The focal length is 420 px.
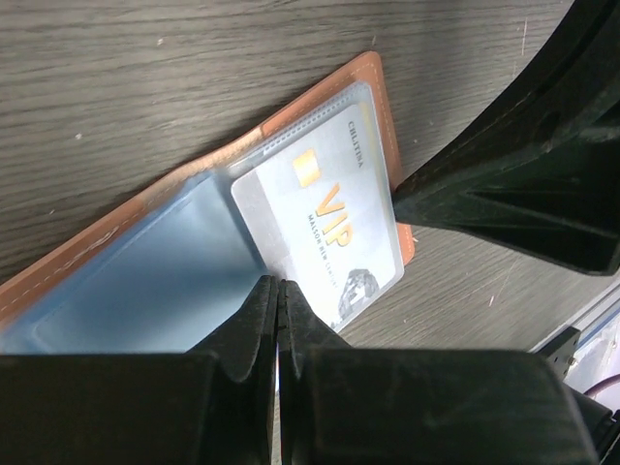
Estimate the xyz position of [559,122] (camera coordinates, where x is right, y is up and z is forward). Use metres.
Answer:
(0.063, 0.028, 0.110)

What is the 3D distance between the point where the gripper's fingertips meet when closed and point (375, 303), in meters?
0.080

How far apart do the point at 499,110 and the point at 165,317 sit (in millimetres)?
126

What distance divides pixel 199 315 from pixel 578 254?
13.1cm

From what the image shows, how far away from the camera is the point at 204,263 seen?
0.132 meters

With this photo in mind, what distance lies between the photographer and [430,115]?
0.618 feet

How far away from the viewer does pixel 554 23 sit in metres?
0.225

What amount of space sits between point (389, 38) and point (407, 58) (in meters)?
0.013

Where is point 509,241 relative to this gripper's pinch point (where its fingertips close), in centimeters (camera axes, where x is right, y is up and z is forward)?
(8.7, 1.5, 1.2)

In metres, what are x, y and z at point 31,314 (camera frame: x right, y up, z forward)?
(-0.075, -0.022, 0.107)

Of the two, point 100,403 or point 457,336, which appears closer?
point 100,403

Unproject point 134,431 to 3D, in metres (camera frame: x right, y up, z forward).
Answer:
(-0.013, -0.015, 0.030)

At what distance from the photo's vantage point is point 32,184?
10.0 centimetres

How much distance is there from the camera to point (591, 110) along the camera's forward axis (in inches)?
3.89

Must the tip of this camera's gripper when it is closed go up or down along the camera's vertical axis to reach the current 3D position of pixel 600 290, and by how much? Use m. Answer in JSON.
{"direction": "down", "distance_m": 0.044}

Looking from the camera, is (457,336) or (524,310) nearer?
(457,336)

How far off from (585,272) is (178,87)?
0.145 meters

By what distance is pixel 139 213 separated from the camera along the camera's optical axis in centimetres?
11.8

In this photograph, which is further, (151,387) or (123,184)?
(123,184)

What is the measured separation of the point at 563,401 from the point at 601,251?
135 millimetres

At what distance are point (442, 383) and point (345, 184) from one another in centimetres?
12.4

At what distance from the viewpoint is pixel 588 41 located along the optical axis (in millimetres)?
110

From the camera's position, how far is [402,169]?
0.184 meters

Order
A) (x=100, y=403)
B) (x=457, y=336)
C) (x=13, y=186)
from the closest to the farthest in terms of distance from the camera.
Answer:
(x=100, y=403)
(x=13, y=186)
(x=457, y=336)

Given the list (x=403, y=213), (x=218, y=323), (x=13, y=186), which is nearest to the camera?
(x=13, y=186)

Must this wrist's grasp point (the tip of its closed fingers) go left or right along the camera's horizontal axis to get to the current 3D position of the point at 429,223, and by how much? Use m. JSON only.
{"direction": "right", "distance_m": 0.061}

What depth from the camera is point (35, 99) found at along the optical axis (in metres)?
0.094
